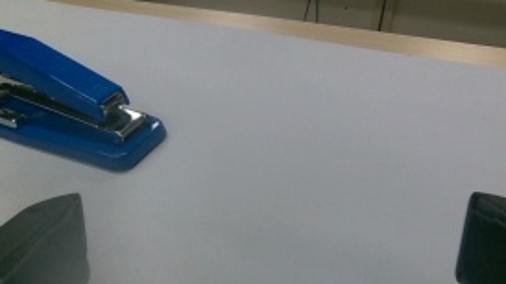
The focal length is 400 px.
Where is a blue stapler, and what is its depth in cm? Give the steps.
Location: (56, 107)
Opposite edges: (45, 149), (74, 62)
Span in the image = √((74 - 45)² + (149 - 62)²) = 92 px
Physical span ≈ 5.7 cm
Depth = focal length · physical span / span in the image = 400 · 5.7 / 92 = 24.8 cm
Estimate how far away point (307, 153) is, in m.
0.245
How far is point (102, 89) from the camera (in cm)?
23.7
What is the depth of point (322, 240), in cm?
19.4
